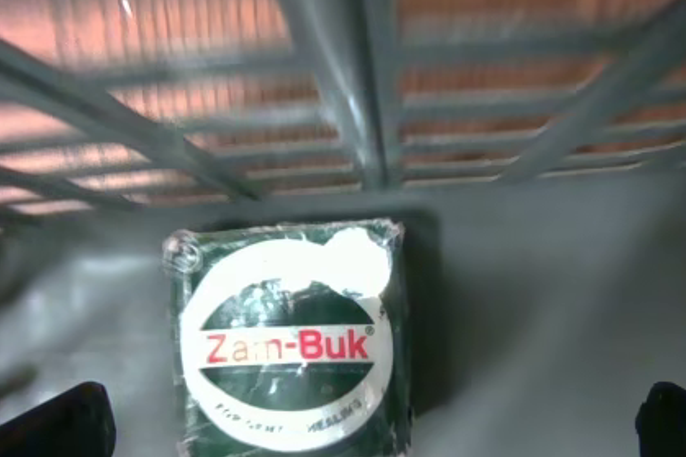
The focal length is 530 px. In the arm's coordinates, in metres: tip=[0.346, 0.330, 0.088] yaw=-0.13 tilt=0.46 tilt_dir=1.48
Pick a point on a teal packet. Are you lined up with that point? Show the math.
Teal packet: at (288, 302)
Spot straight below the gripper: (368, 358)
Gap right in the picture ≈ -0.021 m
Gap up in the picture ≈ 0.014 m
Picture right, in the arm's axes = (cos(yaw), sin(yaw)) = (cos(-0.13), sin(-0.13)) = (0.992, -0.130)
Picture up, in the arm's axes = (-sin(yaw), cos(yaw)) = (0.130, 0.992)
Move = gap right * picture right + gap up * picture up = -0.021 * (0.992, -0.130) + 0.014 * (0.130, 0.992) = (-0.019, 0.017) m
New position = tip + move = (0.346, 0.330) + (-0.019, 0.017) = (0.327, 0.347) m
Distance to move = sqrt((-0.019)^2 + 0.017^2) = 0.025 m
Lined up (within 0.02 m)? 0.025 >= 0.02, so no
